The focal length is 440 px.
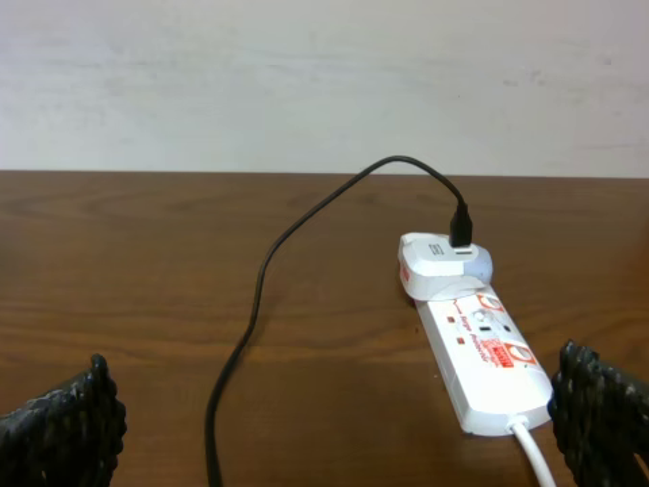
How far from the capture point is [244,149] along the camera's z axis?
1.965 ft

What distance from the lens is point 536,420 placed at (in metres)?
0.267

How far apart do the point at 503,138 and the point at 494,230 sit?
0.593ft

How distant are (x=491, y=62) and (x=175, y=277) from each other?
0.460m

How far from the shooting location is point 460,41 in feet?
1.761

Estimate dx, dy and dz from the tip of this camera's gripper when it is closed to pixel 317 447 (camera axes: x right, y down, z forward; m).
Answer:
(-0.005, 0.088, 0.169)

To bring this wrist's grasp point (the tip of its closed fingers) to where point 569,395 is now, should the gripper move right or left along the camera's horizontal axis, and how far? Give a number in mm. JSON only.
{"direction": "right", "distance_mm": 47}

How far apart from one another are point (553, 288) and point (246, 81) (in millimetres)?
424

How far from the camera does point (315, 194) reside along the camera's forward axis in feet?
1.846

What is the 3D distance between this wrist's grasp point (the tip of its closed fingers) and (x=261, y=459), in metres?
0.189

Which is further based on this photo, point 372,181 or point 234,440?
point 372,181

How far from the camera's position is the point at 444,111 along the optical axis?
58.3 centimetres

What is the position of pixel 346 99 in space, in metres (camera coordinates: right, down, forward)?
(0.029, -0.188, 0.570)

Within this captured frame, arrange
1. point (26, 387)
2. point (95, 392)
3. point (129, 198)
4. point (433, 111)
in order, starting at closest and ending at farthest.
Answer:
point (95, 392) → point (26, 387) → point (129, 198) → point (433, 111)

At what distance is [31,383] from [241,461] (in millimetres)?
160

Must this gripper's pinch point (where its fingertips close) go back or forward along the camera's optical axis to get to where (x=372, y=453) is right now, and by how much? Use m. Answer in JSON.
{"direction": "forward", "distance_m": 0.166}

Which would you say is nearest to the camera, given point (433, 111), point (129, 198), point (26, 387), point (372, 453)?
point (372, 453)

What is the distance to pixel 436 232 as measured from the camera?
48.9 cm

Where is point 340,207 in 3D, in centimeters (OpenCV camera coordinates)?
(1.9, -4.3, 53.1)

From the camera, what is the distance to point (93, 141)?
582 mm

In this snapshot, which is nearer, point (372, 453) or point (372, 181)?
point (372, 453)

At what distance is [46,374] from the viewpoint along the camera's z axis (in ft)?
0.998

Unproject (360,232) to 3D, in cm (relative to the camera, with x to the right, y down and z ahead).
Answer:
(4.0, -1.3, 48.4)

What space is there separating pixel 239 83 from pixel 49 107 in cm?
24.7

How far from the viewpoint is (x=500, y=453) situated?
0.262 meters

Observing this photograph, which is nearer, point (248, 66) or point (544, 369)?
point (544, 369)

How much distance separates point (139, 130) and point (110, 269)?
246 mm
